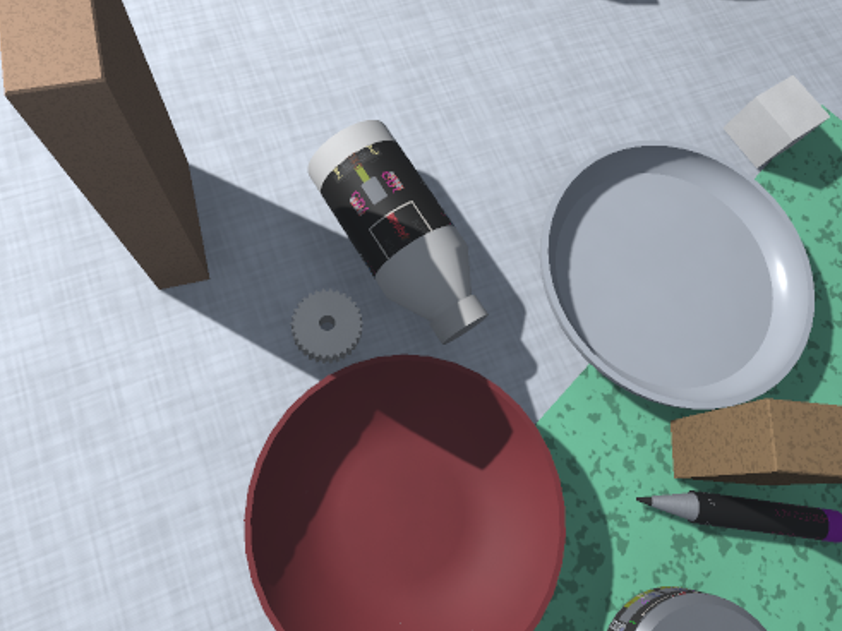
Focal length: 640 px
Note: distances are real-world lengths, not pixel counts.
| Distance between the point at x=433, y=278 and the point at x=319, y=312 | 67 millimetres |
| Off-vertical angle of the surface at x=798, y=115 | 90 degrees |
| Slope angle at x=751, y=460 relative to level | 90 degrees |
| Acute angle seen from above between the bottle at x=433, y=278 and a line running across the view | 57 degrees |
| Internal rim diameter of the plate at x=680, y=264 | 161 millimetres |
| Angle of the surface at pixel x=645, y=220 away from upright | 90 degrees |
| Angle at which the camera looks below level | 72 degrees |
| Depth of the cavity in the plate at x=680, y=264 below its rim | 17 millimetres |
